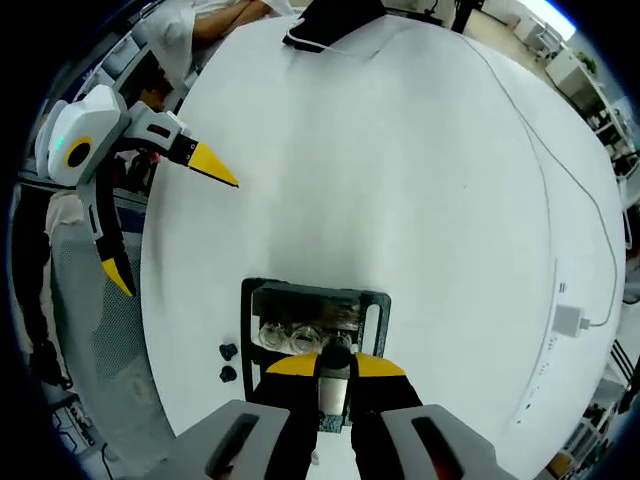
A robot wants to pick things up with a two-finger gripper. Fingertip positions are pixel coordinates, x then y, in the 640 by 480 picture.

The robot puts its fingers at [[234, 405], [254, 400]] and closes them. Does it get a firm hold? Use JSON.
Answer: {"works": false, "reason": "misses"}

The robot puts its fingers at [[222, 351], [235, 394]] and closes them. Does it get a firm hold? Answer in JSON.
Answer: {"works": false, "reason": "blocked"}

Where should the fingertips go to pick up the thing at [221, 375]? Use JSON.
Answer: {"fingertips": [[208, 360], [252, 387]]}

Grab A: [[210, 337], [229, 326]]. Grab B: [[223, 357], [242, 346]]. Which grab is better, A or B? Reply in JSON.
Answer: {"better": "B", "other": "misses"}

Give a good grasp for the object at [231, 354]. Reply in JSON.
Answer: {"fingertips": [[209, 345], [254, 357]]}

